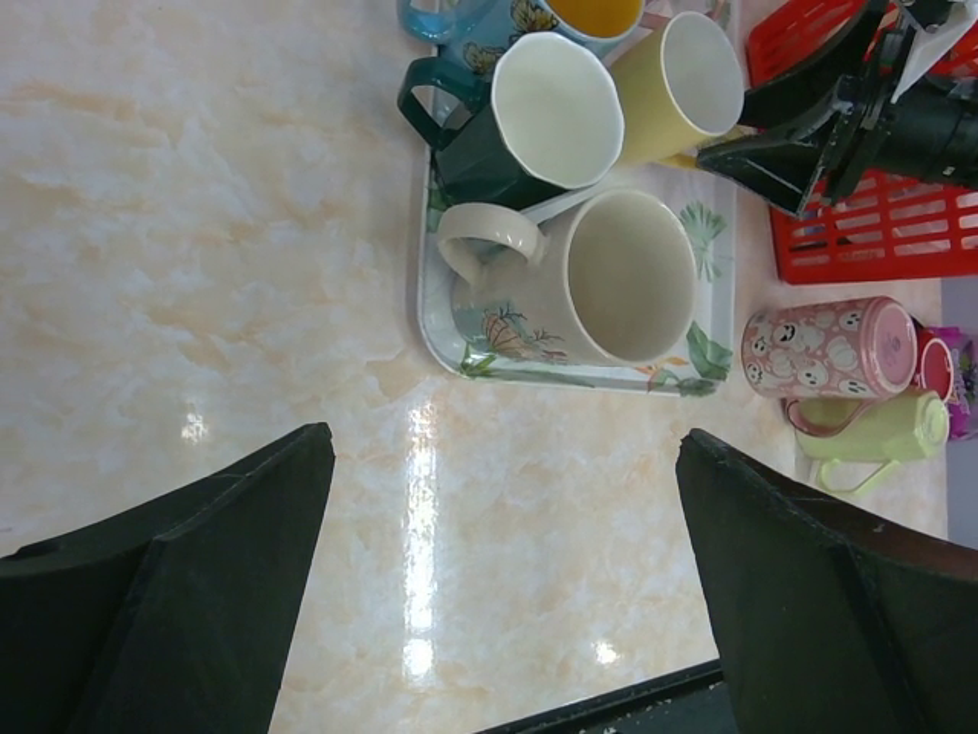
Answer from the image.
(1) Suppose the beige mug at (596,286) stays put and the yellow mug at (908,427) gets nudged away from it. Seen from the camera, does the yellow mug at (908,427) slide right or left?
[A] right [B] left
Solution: [A]
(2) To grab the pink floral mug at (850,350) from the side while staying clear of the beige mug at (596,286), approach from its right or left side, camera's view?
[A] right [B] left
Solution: [A]
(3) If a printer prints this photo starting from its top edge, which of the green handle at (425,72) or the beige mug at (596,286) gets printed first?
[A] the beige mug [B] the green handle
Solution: [B]
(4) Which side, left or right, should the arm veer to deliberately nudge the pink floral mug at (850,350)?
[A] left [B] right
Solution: [B]
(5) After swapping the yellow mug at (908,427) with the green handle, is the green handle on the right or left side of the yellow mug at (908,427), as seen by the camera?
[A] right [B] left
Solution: [A]
